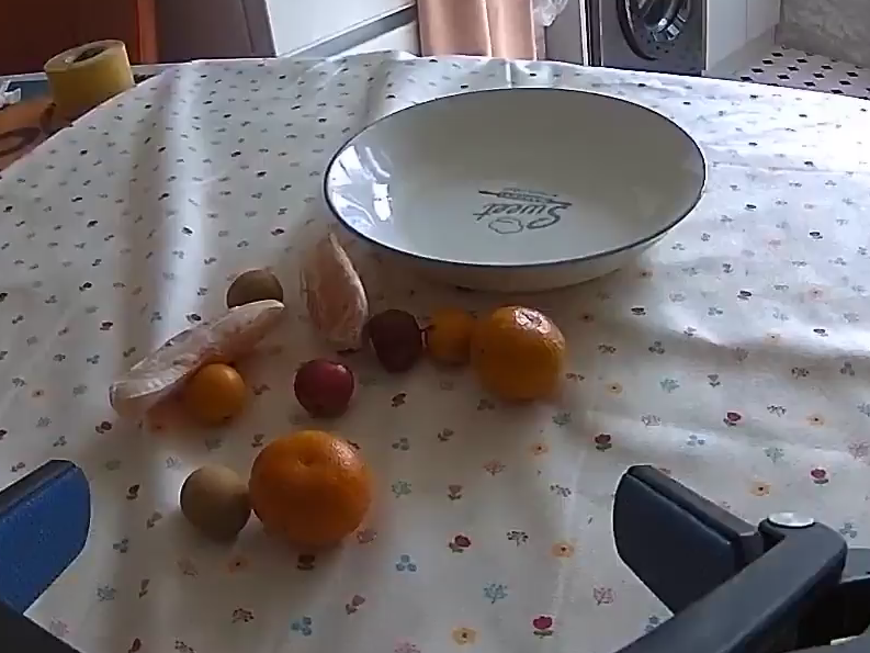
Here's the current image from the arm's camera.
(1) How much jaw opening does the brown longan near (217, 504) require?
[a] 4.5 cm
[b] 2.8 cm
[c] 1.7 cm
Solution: [b]
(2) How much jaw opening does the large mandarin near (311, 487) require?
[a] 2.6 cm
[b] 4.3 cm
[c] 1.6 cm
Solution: [b]
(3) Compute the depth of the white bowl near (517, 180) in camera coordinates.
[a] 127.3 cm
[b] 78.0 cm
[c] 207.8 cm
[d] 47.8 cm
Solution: [d]
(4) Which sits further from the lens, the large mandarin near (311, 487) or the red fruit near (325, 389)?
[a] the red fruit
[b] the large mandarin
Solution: [a]
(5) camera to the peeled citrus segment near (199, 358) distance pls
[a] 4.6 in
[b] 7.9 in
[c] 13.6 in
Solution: [c]
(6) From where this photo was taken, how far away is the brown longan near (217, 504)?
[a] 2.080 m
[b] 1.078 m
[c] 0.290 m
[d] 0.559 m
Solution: [c]
